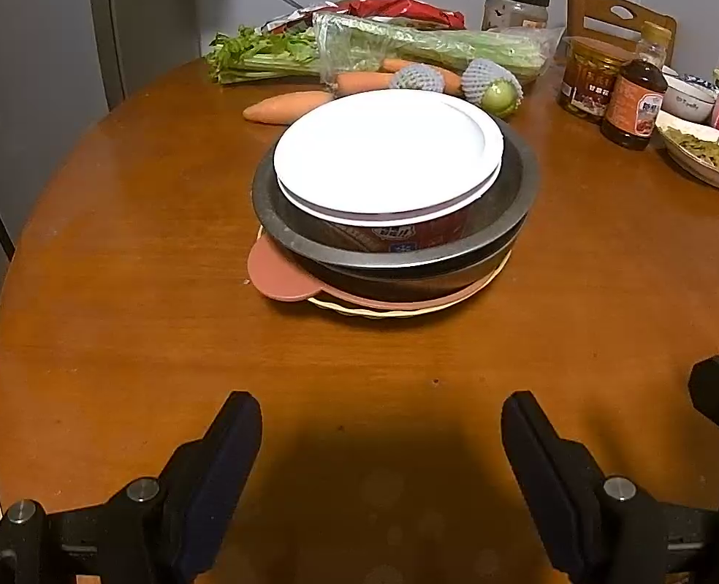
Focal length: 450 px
- Range to the point at <76, 246>? Use mm. No need to be exact.
- 276 mm
- Which is farther away in this picture, the point at <235, 20> or the point at <100, 528>?
- The point at <235, 20>
- How far into the scene is the point at <541, 126>, counting from the camera? Use mm. No need to be exact.
- 451 mm
